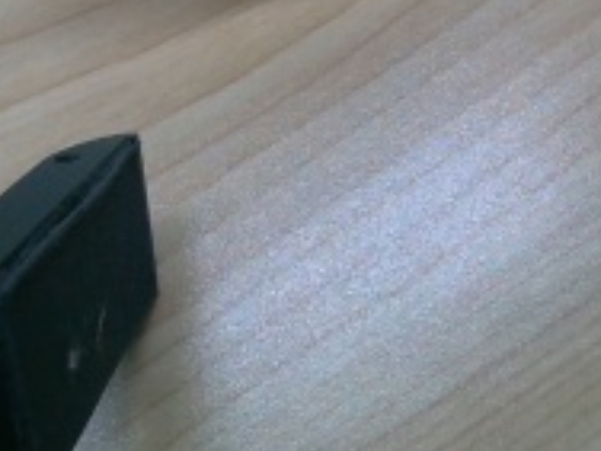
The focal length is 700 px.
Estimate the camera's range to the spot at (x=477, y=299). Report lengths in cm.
10.0
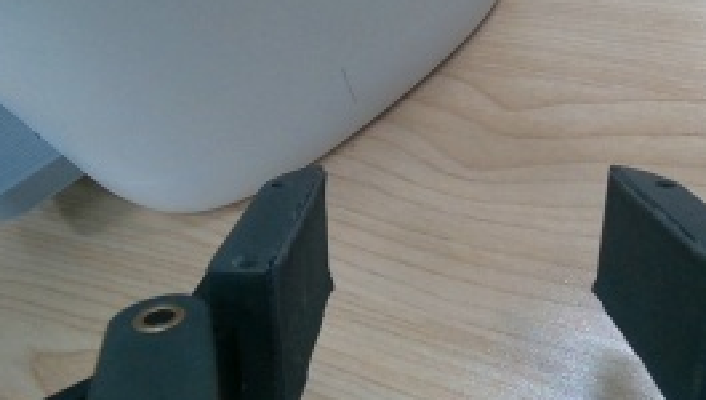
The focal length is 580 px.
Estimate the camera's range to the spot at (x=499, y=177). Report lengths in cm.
16.2
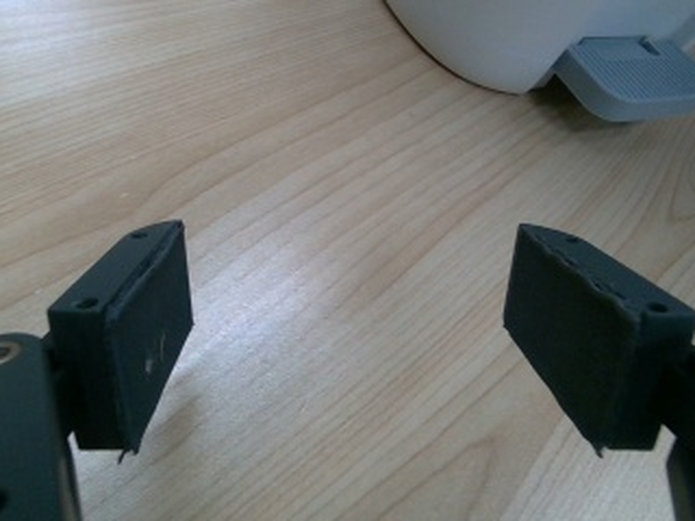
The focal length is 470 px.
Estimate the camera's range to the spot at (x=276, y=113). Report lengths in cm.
18.3
